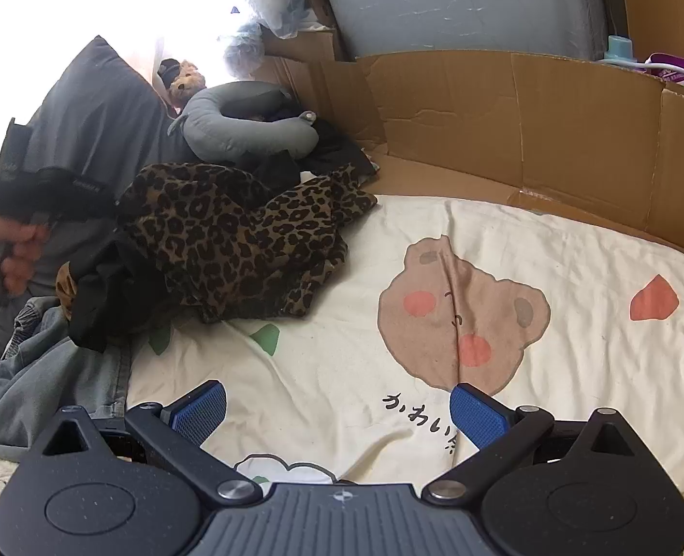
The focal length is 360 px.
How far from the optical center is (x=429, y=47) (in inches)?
18.88

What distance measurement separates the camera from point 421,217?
0.490 meters

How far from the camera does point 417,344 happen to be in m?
0.353

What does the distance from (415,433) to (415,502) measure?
0.862ft

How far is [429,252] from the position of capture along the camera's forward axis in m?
0.436

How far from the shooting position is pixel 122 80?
54.6 cm

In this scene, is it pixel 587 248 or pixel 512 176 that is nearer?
pixel 587 248

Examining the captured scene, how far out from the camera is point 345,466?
28.4 centimetres

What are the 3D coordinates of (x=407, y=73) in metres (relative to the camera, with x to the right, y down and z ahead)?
(0.108, -0.345, 0.529)

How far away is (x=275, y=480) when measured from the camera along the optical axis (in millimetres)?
290

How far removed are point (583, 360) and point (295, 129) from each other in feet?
1.939

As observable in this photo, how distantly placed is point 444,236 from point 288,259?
0.199m

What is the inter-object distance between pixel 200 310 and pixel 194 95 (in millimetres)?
486

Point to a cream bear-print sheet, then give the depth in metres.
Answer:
[566, 359], 0.285 metres

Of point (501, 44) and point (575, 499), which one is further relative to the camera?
point (501, 44)

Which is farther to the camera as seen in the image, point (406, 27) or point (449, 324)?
point (406, 27)

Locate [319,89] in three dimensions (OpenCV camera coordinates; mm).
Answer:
(-47, -389, 666)

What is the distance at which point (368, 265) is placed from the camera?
45.7cm
